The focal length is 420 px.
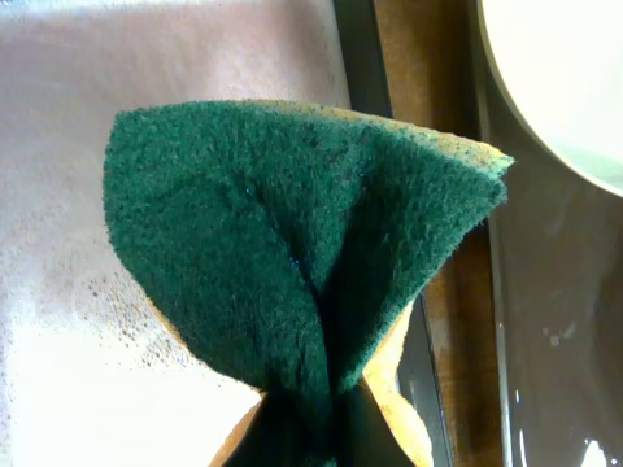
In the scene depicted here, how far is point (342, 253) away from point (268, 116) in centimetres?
2.7

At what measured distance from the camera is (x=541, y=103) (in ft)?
0.586

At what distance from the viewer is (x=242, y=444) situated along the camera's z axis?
0.063 metres

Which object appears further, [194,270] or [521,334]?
[521,334]

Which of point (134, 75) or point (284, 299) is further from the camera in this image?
point (134, 75)

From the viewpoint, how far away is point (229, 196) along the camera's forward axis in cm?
7.2

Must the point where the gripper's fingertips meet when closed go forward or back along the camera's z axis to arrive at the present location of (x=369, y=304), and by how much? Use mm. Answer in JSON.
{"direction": "back", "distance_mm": 22}

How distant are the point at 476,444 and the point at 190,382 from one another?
12.6cm

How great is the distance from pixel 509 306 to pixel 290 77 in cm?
13.9

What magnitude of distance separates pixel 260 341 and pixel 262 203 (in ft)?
0.079

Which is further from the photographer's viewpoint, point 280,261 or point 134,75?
point 134,75

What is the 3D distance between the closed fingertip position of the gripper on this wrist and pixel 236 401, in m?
0.093

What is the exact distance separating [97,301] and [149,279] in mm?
115

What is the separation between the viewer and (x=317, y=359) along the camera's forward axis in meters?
0.072

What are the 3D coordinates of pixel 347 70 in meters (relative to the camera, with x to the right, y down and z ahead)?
(0.015, -0.070, 0.179)

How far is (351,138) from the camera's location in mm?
69

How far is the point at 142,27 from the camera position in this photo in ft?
0.578

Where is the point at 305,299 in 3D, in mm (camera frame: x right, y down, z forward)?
(-1, 11, 73)

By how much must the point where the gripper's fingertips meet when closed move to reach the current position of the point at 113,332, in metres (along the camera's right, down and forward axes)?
(-0.082, 0.006, 0.077)

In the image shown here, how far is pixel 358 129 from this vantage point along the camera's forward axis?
0.226ft

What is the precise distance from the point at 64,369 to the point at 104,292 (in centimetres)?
3.4

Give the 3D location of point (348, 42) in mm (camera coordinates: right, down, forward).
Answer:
(16, -82, 180)

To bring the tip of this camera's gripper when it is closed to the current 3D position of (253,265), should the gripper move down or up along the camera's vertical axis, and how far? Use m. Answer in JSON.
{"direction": "up", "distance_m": 0.028}

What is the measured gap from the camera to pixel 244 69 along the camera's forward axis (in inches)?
7.01

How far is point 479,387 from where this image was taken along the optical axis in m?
0.182
